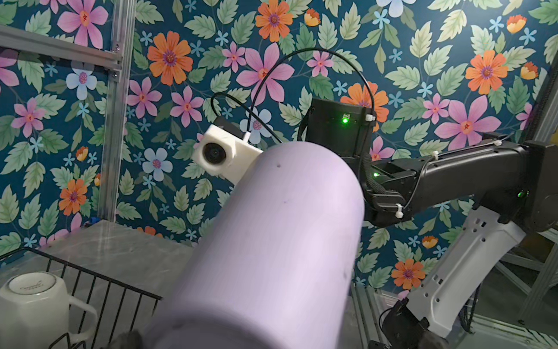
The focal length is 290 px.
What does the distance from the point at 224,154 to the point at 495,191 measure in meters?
0.383

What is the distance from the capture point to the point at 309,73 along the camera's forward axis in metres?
0.724

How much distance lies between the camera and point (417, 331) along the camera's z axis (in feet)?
1.407

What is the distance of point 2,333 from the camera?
319 millimetres

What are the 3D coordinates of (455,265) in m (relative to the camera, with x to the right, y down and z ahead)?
(0.259, 0.125, 0.420)

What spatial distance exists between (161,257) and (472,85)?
833 millimetres

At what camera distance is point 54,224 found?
68.1cm

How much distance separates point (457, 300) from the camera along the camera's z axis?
1.386 feet

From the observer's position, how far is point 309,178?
13.9 cm

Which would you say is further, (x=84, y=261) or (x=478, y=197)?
(x=84, y=261)

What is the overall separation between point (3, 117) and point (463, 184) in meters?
0.740

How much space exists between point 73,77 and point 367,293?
2.836 ft

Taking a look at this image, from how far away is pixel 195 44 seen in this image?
73.9 centimetres

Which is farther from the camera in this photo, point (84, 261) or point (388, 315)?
point (84, 261)

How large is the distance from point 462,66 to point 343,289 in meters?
0.749

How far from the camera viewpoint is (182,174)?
80.8 cm

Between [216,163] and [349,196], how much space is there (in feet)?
0.501

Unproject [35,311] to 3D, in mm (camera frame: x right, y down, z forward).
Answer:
(-283, 149, 331)

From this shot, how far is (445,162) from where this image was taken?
0.341 m

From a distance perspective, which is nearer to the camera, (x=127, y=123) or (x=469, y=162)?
(x=469, y=162)

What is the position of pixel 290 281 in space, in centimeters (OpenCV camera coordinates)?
(0.4, 3.3, 9.3)

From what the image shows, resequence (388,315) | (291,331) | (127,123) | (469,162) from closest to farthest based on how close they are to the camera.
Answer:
(291,331) < (469,162) < (388,315) < (127,123)

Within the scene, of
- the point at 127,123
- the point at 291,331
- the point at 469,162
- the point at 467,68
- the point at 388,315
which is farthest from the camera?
the point at 127,123
